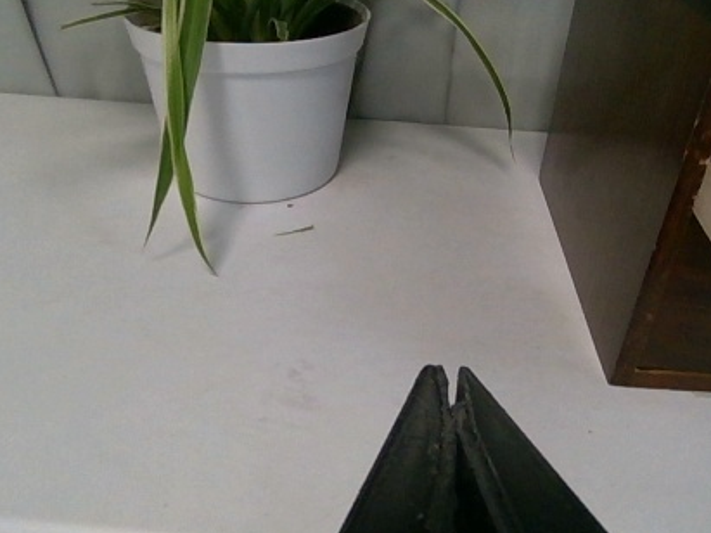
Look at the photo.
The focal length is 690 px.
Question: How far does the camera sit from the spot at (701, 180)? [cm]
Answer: about 31.7 centimetres

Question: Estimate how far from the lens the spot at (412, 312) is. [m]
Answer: about 0.452 metres

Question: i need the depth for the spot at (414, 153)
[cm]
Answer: about 64.9 centimetres

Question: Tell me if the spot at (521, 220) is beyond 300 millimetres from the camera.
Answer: yes

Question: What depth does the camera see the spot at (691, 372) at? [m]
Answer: about 0.380 metres

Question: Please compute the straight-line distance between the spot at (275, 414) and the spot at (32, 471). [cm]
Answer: about 12.1 centimetres

